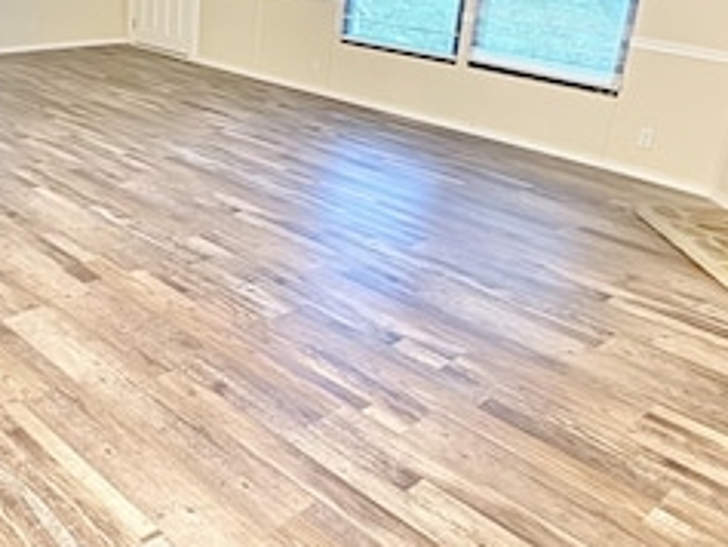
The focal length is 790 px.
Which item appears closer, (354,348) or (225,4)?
(354,348)

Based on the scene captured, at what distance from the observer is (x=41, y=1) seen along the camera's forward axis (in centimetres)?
671

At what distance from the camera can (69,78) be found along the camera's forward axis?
5.93m

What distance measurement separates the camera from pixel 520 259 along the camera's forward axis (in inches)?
142

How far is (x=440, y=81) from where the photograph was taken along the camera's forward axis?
5.57 metres

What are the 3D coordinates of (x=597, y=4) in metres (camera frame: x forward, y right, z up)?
(4.85, 1.31, 1.59)

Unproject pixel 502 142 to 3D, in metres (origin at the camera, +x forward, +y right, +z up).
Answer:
(5.35, 0.84, 0.87)

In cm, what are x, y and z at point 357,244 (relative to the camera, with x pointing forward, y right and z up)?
(353, -6, 14)

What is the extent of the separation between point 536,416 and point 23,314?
167 cm

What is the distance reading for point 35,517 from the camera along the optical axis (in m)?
1.77

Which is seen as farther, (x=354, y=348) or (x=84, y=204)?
(x=84, y=204)

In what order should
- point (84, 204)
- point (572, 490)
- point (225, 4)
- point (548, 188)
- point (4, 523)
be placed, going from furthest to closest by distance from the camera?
point (225, 4), point (548, 188), point (84, 204), point (572, 490), point (4, 523)

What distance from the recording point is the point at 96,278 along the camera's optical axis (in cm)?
290

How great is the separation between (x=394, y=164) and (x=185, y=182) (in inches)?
51.2

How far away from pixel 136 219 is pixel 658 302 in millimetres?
2167

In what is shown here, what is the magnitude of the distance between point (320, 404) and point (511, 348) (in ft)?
2.56

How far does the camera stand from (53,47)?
6.94m

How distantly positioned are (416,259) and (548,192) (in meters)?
1.34

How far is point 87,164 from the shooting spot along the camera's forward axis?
13.5 feet

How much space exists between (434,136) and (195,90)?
76.8 inches

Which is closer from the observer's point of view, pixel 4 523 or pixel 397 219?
pixel 4 523

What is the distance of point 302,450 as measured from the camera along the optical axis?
7.13ft

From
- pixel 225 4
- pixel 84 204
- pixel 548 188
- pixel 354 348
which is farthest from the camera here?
pixel 225 4
